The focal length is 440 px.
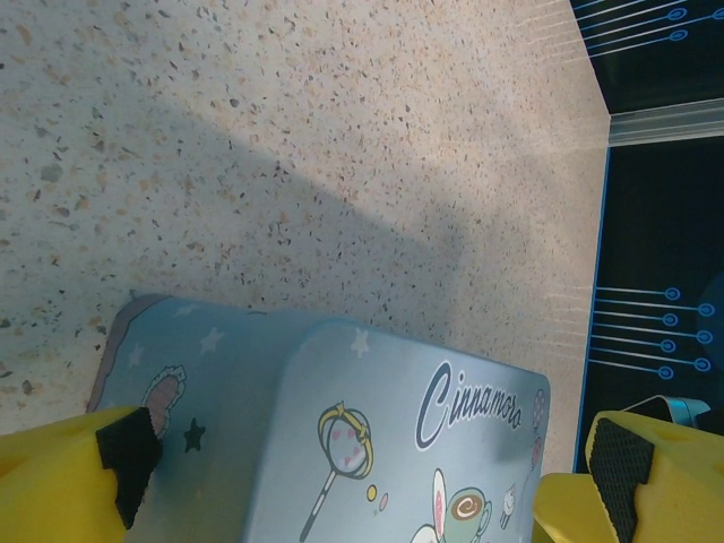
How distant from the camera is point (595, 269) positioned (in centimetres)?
66.3

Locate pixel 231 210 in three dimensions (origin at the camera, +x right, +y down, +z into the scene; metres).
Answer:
(-0.045, -0.021, 0.153)

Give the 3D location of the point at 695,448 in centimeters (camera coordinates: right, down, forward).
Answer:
(5.5, 2.9, 7.1)

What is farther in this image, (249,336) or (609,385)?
(609,385)

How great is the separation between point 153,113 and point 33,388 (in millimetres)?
82

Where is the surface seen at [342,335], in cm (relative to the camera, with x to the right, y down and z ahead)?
(-0.4, 1.3, 8.8)

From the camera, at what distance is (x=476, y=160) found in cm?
30.4

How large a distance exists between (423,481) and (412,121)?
184 mm

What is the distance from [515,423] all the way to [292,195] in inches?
4.91

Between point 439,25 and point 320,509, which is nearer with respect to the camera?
point 320,509

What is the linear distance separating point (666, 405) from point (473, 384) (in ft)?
0.446

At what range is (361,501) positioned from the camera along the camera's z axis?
0.312 feet

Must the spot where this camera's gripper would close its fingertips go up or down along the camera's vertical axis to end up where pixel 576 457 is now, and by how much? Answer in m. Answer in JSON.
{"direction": "down", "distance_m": 0.225}

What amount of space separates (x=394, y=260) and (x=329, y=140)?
2.87 inches

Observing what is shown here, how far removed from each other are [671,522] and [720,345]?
0.664 meters

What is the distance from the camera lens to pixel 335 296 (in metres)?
0.198

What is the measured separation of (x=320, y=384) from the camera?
0.083m

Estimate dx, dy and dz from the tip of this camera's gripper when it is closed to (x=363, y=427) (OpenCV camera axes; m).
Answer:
(-0.001, -0.001, 0.001)

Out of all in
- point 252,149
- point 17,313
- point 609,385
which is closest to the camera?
point 17,313

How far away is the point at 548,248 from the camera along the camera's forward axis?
445 mm

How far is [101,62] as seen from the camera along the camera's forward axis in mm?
119

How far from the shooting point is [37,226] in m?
0.110

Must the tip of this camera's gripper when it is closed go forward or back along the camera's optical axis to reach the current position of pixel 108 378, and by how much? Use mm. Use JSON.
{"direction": "forward", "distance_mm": 25}

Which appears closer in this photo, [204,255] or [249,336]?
[249,336]

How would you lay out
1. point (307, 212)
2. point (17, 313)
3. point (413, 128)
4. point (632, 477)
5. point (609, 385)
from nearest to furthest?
point (632, 477), point (17, 313), point (307, 212), point (413, 128), point (609, 385)

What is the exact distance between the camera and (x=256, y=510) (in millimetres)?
74

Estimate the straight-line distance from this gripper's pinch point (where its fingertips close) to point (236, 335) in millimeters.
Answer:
35
